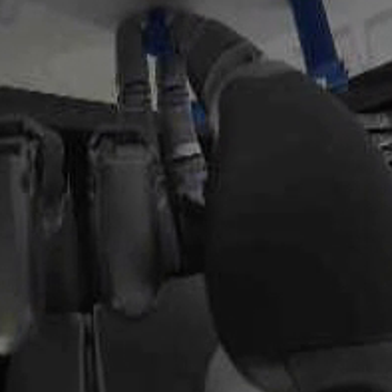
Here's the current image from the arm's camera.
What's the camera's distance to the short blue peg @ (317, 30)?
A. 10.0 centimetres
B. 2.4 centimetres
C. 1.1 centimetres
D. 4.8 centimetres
A
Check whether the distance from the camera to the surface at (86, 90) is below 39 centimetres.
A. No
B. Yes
B
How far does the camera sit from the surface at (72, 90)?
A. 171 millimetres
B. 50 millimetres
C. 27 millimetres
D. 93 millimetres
A
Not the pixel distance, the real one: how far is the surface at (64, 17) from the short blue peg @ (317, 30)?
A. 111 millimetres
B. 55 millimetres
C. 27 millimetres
A
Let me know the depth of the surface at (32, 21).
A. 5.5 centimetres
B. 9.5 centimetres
B
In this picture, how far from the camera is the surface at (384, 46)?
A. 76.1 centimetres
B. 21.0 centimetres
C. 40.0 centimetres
B
